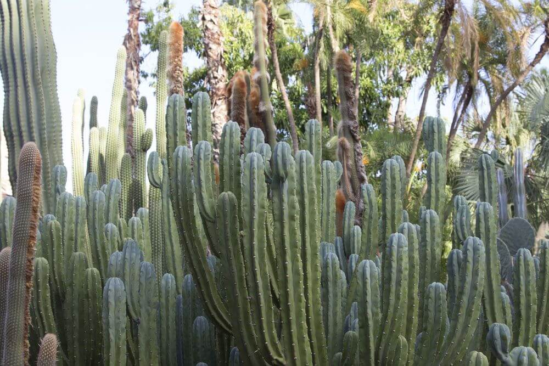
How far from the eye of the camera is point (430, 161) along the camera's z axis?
431 cm

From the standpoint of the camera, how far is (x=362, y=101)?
754 inches

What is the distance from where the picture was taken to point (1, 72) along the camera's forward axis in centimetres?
571

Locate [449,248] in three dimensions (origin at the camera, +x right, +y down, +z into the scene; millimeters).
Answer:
(4028, 1518, 15352)

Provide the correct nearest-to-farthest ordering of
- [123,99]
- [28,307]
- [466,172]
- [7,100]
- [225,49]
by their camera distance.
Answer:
[28,307], [7,100], [123,99], [466,172], [225,49]

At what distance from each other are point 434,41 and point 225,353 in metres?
16.8

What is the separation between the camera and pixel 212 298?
4012 millimetres

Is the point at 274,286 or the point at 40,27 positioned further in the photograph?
the point at 40,27

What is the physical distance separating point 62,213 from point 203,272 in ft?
4.22

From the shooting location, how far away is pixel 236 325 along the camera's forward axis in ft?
12.0

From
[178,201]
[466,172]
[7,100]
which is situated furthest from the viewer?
[466,172]

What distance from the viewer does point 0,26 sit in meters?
5.77

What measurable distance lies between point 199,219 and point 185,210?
0.21 metres

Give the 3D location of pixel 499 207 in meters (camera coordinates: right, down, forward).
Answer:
(2.38, 0.26, 7.04)

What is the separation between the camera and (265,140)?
256 inches

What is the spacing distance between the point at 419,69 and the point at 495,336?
1663 cm

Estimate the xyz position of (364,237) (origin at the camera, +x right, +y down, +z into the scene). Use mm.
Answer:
(631, 382, 4684)

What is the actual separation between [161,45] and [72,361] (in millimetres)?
4183

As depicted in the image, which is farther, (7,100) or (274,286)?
(7,100)

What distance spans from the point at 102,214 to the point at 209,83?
163 inches

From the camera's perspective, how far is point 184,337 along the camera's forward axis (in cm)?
422

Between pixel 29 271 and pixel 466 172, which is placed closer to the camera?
pixel 29 271

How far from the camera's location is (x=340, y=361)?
3742mm
